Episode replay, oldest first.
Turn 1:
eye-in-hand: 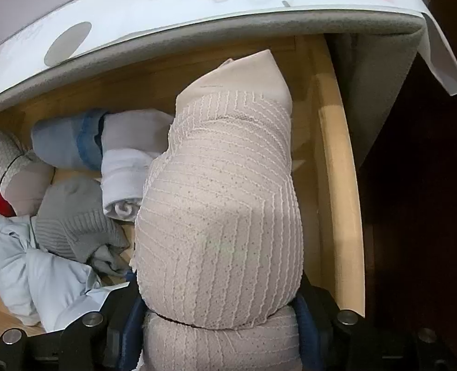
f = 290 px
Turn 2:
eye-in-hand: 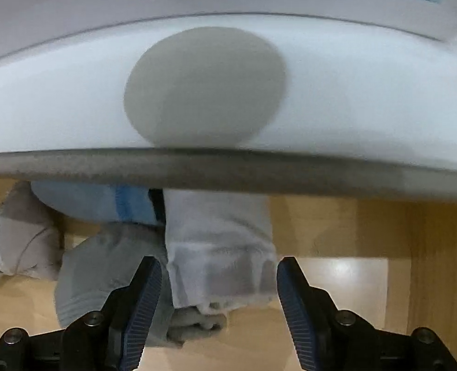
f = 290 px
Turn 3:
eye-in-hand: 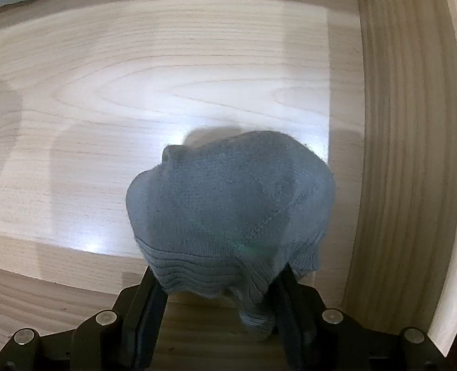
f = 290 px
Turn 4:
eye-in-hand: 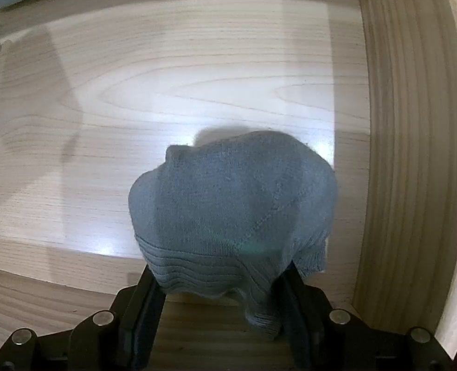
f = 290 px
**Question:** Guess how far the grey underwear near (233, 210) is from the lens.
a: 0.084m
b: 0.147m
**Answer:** a

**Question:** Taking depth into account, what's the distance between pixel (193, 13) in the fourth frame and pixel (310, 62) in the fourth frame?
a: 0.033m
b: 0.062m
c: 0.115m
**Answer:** b

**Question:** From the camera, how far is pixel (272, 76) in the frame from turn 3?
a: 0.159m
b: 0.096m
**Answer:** a

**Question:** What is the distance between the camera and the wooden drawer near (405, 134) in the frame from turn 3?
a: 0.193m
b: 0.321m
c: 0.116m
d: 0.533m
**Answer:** c

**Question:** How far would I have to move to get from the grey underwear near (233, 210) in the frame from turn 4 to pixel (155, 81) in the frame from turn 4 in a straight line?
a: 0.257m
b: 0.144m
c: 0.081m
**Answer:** c

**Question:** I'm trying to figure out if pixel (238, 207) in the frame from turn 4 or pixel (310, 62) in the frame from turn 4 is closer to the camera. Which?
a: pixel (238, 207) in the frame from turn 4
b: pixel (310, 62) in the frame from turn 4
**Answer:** a

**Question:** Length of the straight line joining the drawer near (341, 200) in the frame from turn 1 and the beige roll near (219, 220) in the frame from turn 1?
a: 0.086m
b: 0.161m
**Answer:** a

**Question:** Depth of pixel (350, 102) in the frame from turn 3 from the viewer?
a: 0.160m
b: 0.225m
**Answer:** a

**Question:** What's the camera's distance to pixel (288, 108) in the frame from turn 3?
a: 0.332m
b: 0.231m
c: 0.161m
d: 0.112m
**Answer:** c

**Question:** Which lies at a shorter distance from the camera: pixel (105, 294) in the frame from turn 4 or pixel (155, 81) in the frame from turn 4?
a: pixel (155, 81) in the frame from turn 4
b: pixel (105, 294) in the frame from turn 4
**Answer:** a

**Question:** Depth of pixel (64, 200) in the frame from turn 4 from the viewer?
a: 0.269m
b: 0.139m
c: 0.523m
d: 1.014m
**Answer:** b

